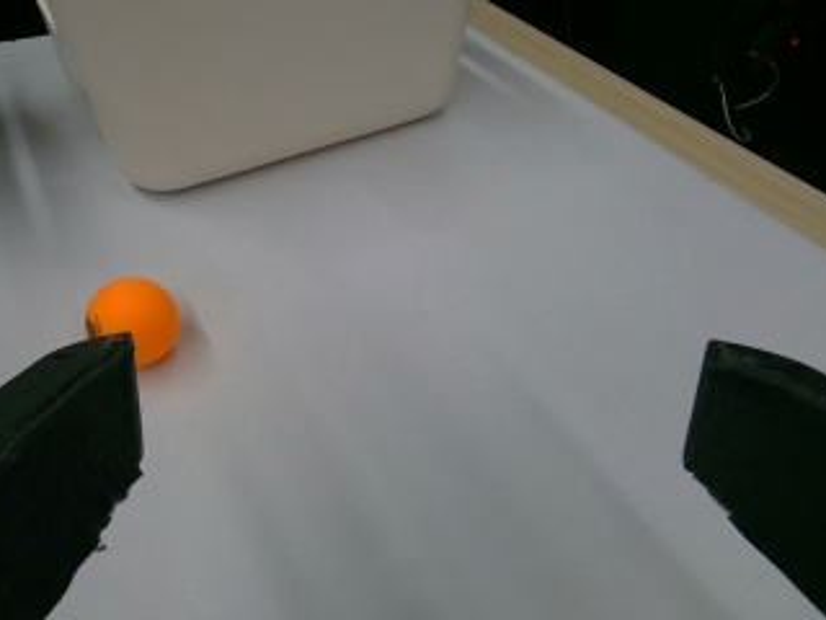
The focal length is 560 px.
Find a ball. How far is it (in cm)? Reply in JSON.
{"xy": [132, 319], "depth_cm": 23.8}
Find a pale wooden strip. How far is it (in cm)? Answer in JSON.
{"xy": [700, 140], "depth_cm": 43.5}
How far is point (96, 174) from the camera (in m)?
0.35
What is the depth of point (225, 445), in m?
0.24
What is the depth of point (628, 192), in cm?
35.9
